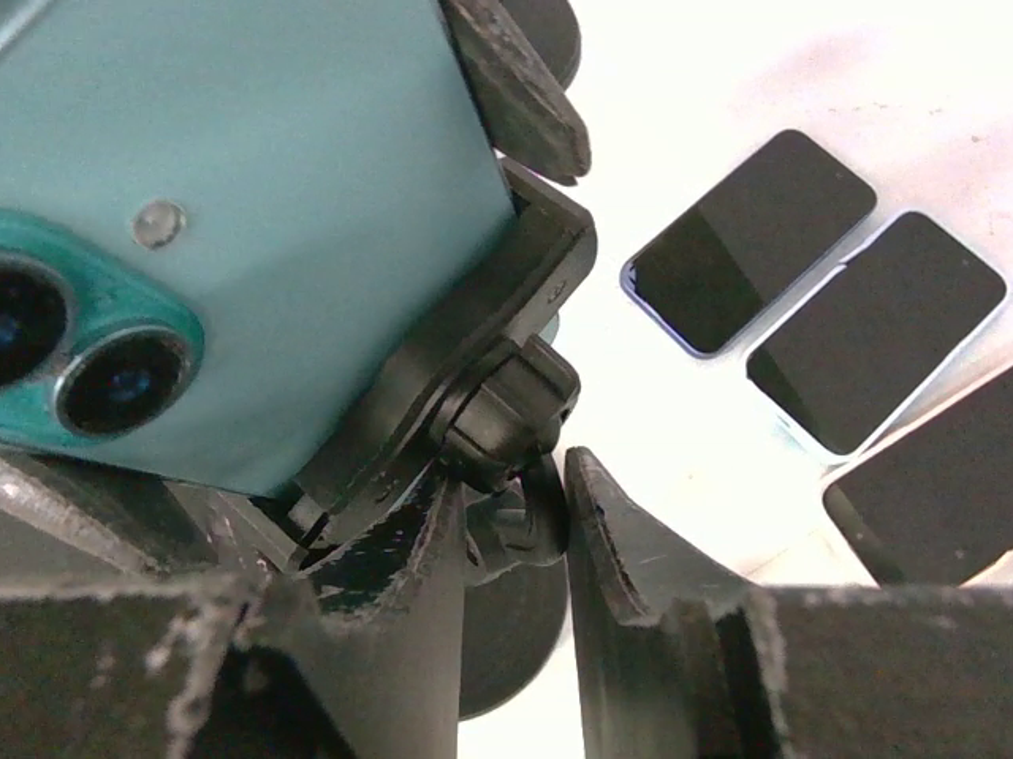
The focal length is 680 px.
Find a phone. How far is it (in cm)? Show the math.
Location: (755, 233)
Opposite edges: (706, 192), (790, 285)
Size in the image = √((790 − 706)² + (285 − 192)²) = 125 px
Actual size ≈ 7.0 cm
Distance from the camera = focal length × actual size / size in the image = 680 × 7.0 / 125 = 38.1 cm
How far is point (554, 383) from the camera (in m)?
0.12
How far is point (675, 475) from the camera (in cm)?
34.3
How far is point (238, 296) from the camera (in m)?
0.08
